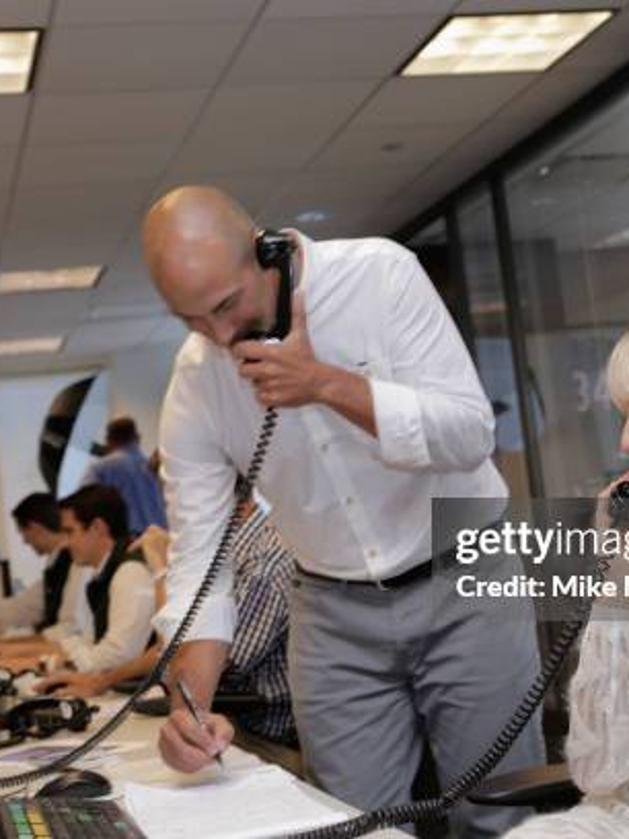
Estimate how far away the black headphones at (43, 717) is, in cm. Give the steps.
Opposite edges: (0, 721), (97, 711)
Actual span: about 18.5 cm
Span in the image = sqrt((97 - 0)^2 + (721 - 711)^2) = 98 px
Focal length: about 1300 px
Distance from the camera = focal length * actual span / span in the image = 1300 * 18.5 / 98 = 245.4 cm
